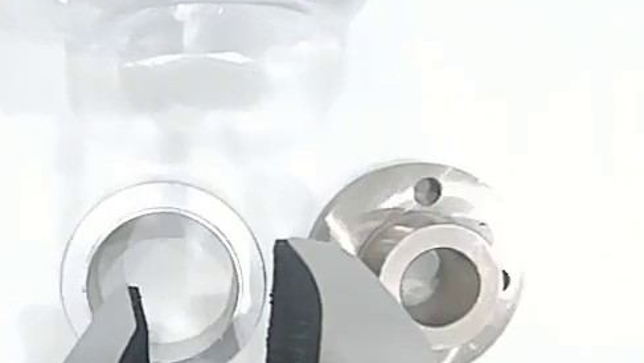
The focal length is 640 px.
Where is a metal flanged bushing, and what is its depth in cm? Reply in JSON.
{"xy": [431, 229], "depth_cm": 15.2}
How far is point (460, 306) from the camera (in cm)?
15.8
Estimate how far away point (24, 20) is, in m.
0.156
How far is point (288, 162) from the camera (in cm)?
16.5
